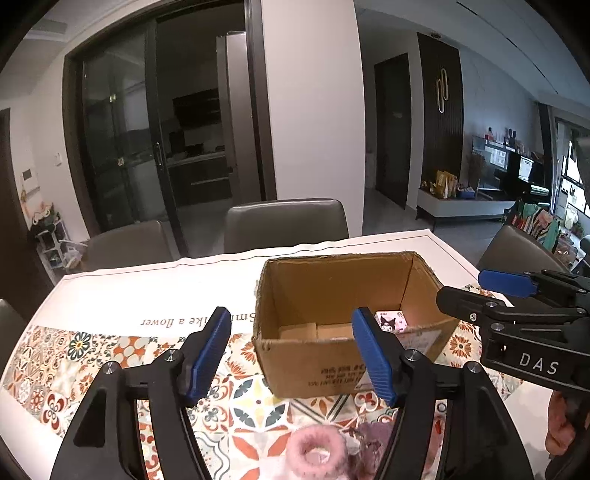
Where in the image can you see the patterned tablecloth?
[90, 356]

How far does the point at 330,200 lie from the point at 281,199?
2.593 feet

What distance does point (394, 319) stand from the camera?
33.9 centimetres

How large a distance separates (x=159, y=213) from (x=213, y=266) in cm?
122.3

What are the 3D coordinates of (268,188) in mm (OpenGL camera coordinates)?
(-167, 319, -1395)

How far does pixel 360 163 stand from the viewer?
138.5cm

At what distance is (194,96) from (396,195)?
3265 millimetres

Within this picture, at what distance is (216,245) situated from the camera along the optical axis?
214.5 cm

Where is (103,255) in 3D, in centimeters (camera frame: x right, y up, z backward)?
(-68.0, -4.4, -60.0)

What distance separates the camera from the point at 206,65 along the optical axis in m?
2.419

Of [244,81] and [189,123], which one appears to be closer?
[244,81]

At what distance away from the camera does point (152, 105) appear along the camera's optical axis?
1070 mm

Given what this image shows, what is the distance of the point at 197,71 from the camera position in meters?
2.440

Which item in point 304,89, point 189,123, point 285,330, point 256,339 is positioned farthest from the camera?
point 189,123

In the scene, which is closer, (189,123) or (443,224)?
(443,224)

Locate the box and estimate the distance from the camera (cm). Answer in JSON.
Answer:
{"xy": [319, 363], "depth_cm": 21.5}

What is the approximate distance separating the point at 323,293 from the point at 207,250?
6.301ft

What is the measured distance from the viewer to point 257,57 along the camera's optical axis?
994 millimetres

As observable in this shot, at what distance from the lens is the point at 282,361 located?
21.3 cm

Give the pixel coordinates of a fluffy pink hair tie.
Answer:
(317, 451)
